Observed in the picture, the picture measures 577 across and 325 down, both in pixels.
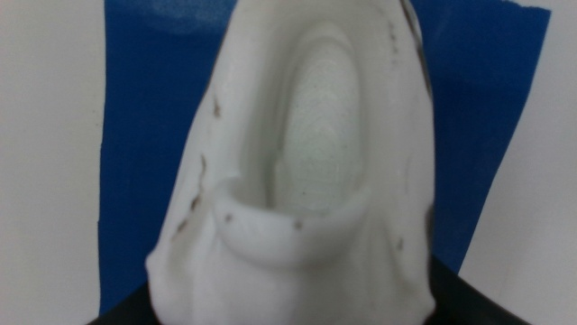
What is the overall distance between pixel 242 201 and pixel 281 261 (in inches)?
1.03

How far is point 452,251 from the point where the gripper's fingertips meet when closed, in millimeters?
50

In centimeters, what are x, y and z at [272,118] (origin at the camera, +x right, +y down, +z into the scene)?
(-0.3, -1.3, 11.8)

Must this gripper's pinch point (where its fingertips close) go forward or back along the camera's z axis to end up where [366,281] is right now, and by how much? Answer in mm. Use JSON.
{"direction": "back", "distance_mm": 31}

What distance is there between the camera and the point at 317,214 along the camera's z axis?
0.358ft

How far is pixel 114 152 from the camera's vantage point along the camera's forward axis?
135mm

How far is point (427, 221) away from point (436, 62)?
0.05 m

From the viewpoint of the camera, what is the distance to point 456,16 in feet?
0.38

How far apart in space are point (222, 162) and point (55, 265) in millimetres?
83

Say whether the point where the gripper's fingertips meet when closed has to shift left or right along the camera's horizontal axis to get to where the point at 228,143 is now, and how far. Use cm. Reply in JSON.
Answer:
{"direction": "left", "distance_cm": 2.3}

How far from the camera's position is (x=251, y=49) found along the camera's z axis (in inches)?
4.50

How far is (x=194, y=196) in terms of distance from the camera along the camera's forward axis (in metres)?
0.12

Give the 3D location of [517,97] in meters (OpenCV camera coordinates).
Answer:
(0.068, -0.020, 0.118)

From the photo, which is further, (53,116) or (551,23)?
(53,116)

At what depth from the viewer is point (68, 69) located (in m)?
0.13

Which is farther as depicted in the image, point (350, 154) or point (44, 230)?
point (44, 230)

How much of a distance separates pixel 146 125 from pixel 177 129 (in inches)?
0.40

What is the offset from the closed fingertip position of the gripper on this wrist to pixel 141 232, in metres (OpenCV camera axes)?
(-0.057, -0.008, 0.024)

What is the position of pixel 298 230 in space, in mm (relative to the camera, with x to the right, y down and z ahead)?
(4, 14, 89)

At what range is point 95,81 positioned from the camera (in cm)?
12.9

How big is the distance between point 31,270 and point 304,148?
4.52 inches

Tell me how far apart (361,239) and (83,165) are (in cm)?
9.7

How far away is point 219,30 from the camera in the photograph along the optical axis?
120 millimetres

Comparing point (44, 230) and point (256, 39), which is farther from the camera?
point (44, 230)

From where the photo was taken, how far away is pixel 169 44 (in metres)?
0.12
